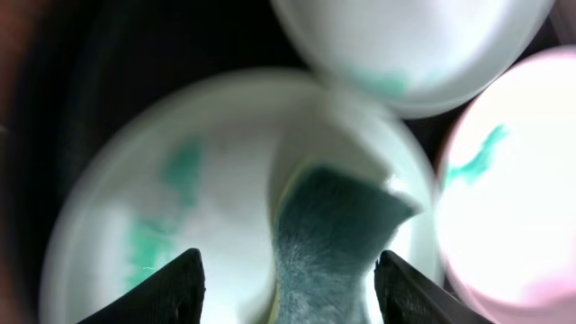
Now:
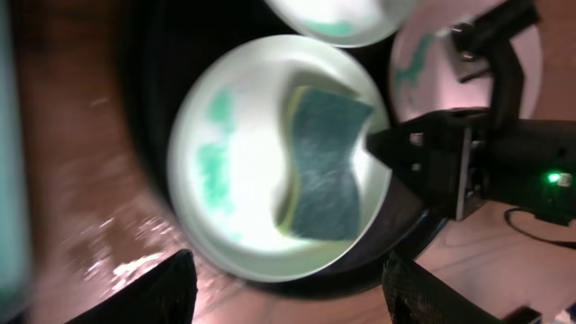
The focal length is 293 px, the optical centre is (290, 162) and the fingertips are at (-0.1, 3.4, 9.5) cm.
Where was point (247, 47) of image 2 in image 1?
[241, 84]
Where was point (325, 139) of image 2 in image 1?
[329, 250]
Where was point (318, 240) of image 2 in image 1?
out of view
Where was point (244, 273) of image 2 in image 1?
out of view
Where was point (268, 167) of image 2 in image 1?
[244, 271]
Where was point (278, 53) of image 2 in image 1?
[286, 103]
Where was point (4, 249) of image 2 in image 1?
out of view
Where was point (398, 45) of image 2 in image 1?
[459, 127]
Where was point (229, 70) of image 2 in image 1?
[206, 114]
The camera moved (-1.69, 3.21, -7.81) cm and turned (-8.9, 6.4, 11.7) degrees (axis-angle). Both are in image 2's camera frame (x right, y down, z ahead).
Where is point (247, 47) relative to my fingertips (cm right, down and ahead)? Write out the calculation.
In image 1: (241, 84)
Lens distortion: small
With the camera's turn undone = (241, 84) rotated by (8.9, -6.4, -11.7) degrees = (182, 46)
Disparity in x = 182 − 247 = -65 px
Pixels from centre = 182 − 290 = -108 px
Depth = (focal length × move right − pixels from centre × move ahead) / disparity = (293 × (-1.69) − (-108) × (-7.81)) / (-65) = (-495.17 − 843.48) / (-65) = -1338.65 / (-65) = 20.6 cm
Right of the camera = (x − centre x) × depth / focal length = (247 − 290) × 20.6 / 293 = -3.0 cm
Down from the camera = (y − centre y) × depth / focal length = (47 − 162) × 20.6 / 293 = -8.1 cm
Offset = (right, down, depth) − fingertips = (-3.0, -8.1, 20.6) − (-0.1, 3.4, 9.5) = (-2.9, -11.5, 11.1) cm
Between the fingers? no
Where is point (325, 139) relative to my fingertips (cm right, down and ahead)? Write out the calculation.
In image 1: (329, 250)
Lens distortion: small
With the camera's turn undone = (329, 250) rotated by (8.9, -6.4, -11.7) degrees = (307, 196)
Disparity in y = 196 − 139 = 57 px
Pixels from centre = 196 − 162 = 34 px
Depth = (focal length × move down − pixels from centre × move ahead) / disparity = (293 × 3.21 − 34 × (-7.81)) / 57 = (940.53 − (-265.54)) / 57 = 1206.07 / 57 = 21.2 cm
Right of the camera = (x − centre x) × depth / focal length = (325 − 290) × 21.2 / 293 = 2.5 cm
Down from the camera = (y − centre y) × depth / focal length = (139 − 162) × 21.2 / 293 = -1.7 cm
Offset = (right, down, depth) − fingertips = (2.5, -1.7, 21.2) − (-0.1, 3.4, 9.5) = (2.6, -5.1, 11.7) cm
Between the fingers? no
